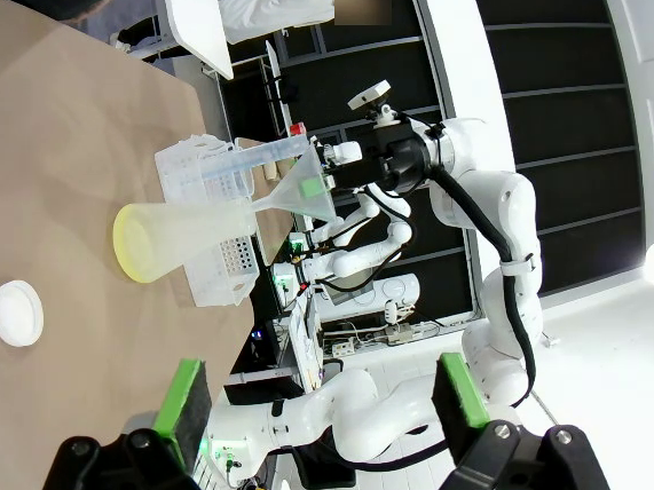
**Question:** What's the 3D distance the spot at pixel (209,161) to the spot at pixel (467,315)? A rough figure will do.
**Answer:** ~489 cm

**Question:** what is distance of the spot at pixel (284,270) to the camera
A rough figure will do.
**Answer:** ~204 cm

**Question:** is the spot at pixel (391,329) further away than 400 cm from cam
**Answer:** yes

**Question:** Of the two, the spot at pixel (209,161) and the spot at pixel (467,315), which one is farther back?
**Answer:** the spot at pixel (467,315)

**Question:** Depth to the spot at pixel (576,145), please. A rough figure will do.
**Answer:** ~436 cm

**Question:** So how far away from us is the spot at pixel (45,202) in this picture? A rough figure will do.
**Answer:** ~34 cm

